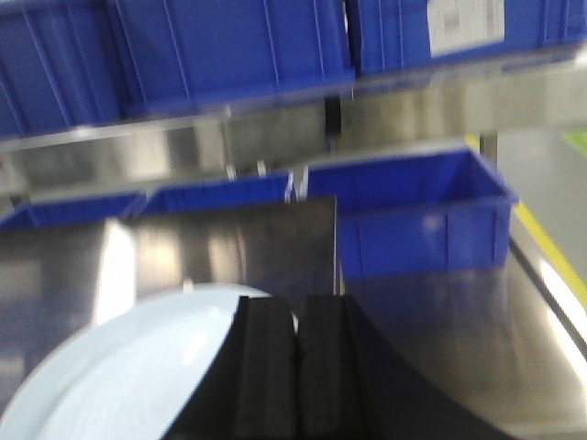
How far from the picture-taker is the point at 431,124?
49.0cm

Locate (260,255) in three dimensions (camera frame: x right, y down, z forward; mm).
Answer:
(-32, 51, 432)

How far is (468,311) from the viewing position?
0.94 m

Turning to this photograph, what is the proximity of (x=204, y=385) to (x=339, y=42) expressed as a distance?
632 mm

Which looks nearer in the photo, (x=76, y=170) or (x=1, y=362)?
(x=1, y=362)

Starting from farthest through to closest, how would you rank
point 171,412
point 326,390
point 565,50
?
point 565,50 > point 171,412 > point 326,390

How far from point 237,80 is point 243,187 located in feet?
2.21

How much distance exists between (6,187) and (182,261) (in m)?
0.26

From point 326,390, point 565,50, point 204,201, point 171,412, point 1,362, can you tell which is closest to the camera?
point 326,390

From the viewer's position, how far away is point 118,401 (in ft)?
0.96

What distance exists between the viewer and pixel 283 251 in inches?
16.99

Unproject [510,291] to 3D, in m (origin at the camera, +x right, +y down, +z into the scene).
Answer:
(0.457, 0.189, 0.970)

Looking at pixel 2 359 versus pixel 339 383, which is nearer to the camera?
pixel 339 383

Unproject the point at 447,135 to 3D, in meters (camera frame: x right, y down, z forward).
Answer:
(0.165, -0.072, 0.494)

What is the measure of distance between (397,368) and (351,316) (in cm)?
2.1

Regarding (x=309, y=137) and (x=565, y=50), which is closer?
(x=309, y=137)

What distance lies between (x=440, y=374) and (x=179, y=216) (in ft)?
1.80

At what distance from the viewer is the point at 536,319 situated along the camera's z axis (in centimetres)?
87.9

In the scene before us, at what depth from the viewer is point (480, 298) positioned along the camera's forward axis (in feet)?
3.16

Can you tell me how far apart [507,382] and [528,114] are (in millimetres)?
493

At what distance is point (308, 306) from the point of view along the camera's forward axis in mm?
110

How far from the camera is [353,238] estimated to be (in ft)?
3.44

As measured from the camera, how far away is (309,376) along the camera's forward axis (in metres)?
0.09
